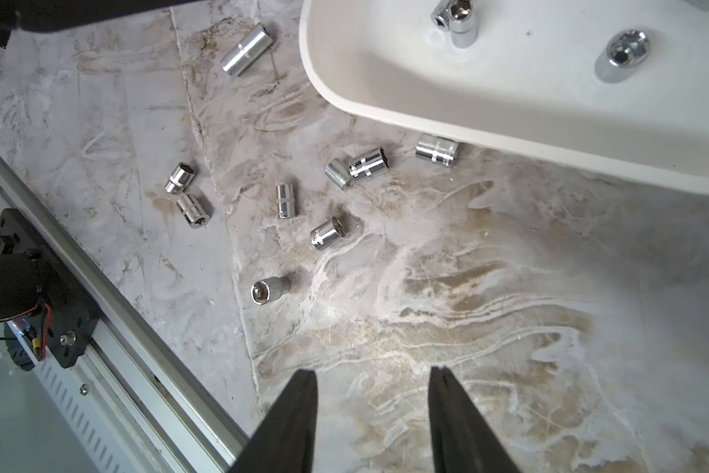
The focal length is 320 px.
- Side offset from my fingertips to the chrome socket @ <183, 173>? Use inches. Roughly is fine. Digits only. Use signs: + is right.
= -7
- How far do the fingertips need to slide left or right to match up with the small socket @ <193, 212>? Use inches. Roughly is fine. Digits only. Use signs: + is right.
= -6
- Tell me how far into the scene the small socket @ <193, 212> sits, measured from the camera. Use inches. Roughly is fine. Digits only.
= 11
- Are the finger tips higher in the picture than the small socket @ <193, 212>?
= no
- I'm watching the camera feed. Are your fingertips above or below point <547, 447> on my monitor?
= above
